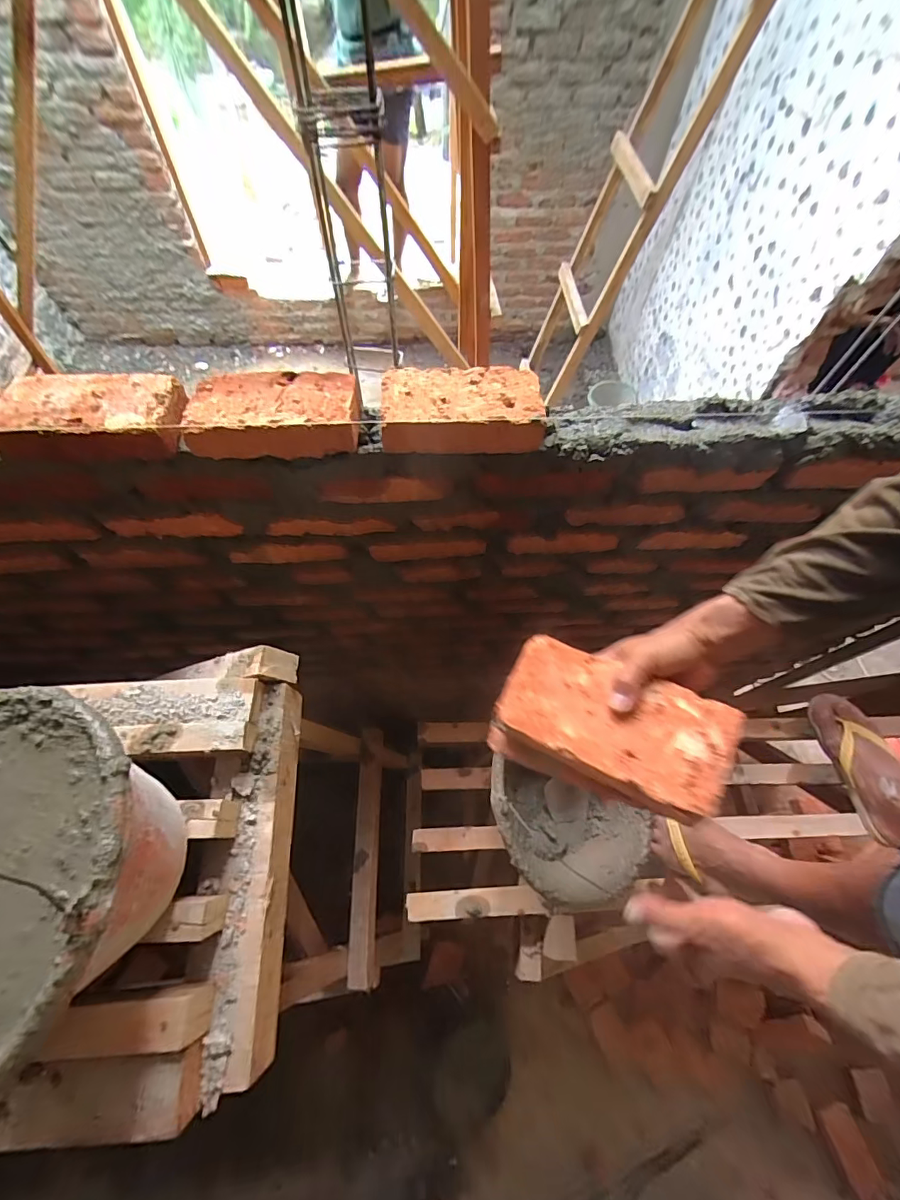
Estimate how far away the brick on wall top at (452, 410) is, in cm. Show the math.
Edges: (379, 409), (545, 409)
True span ≈ 20.8 cm
Apparent span = 545 - 379 = 166 px
Focal length ≈ 470 px
Depth = focal length · true span / apparent span = 470 · 20.8 / 166 = 58.9 cm
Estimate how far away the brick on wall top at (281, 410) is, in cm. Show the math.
Edges: (183, 415), (360, 415)
True span ≈ 21.6 cm
Apparent span = 360 - 183 = 177 px
Depth = focal length · true span / apparent span = 470 · 21.6 / 177 = 57.4 cm
